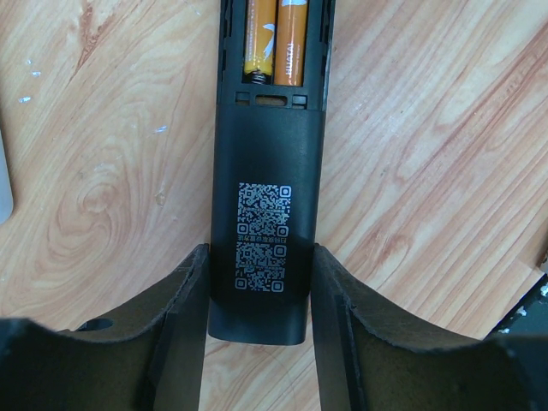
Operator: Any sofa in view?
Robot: No
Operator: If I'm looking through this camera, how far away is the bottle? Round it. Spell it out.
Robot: Can't see any bottle
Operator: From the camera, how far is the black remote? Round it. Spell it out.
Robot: Thirteen centimetres
